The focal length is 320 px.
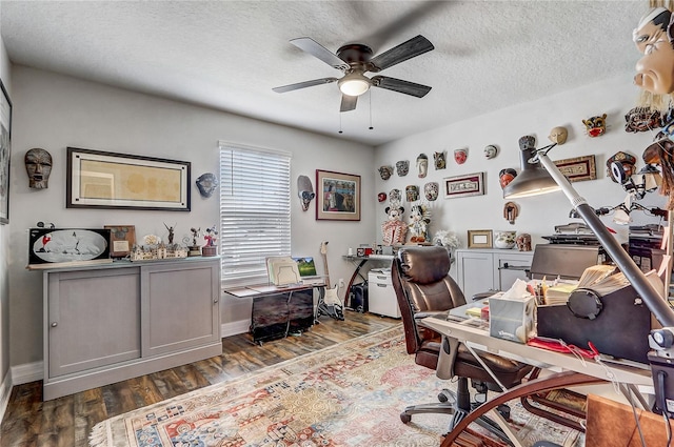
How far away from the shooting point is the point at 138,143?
3230 millimetres

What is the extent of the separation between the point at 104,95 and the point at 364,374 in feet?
11.6

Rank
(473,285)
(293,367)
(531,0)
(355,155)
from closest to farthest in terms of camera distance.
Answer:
1. (531,0)
2. (293,367)
3. (473,285)
4. (355,155)

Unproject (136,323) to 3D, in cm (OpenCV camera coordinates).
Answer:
(-175, 87, 277)

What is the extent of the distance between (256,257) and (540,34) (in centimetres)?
359

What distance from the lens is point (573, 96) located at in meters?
3.35

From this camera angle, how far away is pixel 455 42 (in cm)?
246

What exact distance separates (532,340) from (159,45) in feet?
9.88

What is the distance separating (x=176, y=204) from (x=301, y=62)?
78.5 inches

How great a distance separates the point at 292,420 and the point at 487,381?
4.07ft

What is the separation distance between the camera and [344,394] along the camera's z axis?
2.37m

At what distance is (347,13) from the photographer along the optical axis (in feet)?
6.88

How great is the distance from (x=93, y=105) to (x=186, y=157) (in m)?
0.91

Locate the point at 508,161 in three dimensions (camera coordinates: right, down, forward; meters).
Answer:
(2.09, -0.76, 3.88)

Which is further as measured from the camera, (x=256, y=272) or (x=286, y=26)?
(x=256, y=272)

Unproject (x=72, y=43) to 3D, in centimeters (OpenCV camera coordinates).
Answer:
(-198, -135, 238)

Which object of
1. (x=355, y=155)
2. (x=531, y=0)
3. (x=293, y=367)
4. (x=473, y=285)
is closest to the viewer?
(x=531, y=0)

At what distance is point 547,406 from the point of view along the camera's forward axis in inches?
83.5

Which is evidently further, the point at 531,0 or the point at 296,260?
the point at 296,260

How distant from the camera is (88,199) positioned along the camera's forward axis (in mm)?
2939

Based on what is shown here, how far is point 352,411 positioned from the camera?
2.15 meters

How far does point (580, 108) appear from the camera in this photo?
331 cm

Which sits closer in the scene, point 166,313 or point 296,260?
point 166,313
